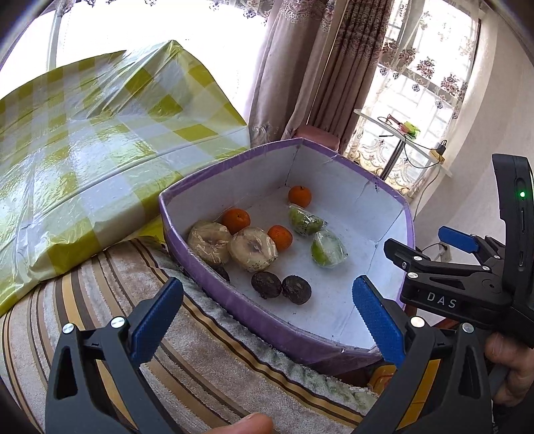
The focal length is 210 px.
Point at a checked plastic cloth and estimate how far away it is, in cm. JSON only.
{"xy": [100, 133], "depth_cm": 24.8}
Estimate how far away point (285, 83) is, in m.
0.894
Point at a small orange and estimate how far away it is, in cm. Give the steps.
Pixel: (280, 235)
Opposite edges: (274, 225), (288, 247)
Apparent size = √((288 − 274)² + (247 − 225)²) = 26 px
Actual size ≈ 3.8 cm
Distance = focal length × actual size / apparent size = 210 × 3.8 / 26 = 30.7 cm
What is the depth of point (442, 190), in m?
0.950
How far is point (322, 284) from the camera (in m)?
0.286
